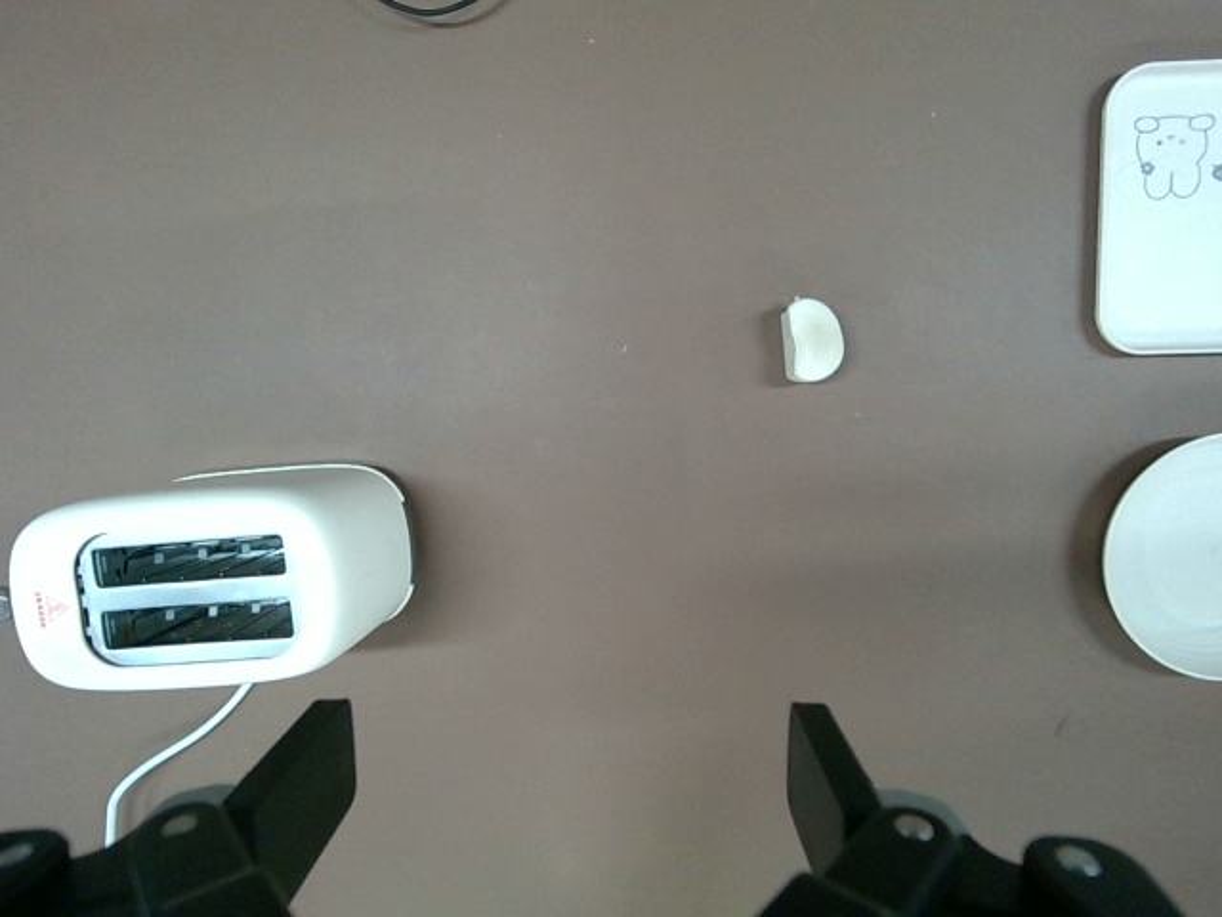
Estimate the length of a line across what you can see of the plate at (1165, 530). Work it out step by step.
Actual size ≈ 16.6 cm
Edge pixels: (1162, 457), (1162, 661)
Apparent size = 661 - 457 = 204 px
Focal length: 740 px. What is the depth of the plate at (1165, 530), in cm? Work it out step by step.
Depth = focal length · actual size / apparent size = 740 · 16.6 / 204 = 60.2 cm
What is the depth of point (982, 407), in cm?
59.7
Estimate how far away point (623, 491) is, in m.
0.612
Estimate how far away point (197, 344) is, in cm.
61.5
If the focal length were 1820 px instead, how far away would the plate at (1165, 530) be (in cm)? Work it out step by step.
Depth = focal length · actual size / apparent size = 1820 · 16.6 / 204 = 148.1 cm
